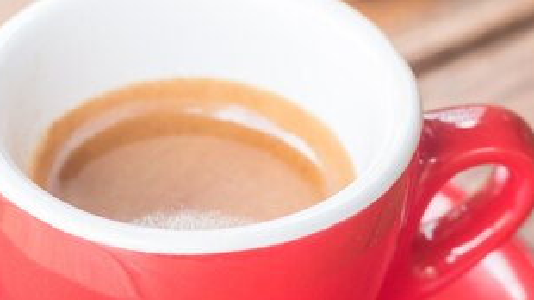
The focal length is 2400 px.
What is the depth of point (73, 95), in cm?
37.4
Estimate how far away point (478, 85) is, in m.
0.450
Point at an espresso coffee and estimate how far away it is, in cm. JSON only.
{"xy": [192, 156], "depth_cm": 37.8}
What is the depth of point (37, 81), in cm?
36.4
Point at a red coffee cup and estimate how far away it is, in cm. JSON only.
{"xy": [229, 290], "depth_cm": 32.8}
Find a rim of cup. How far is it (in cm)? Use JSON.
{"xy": [164, 237], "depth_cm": 32.5}
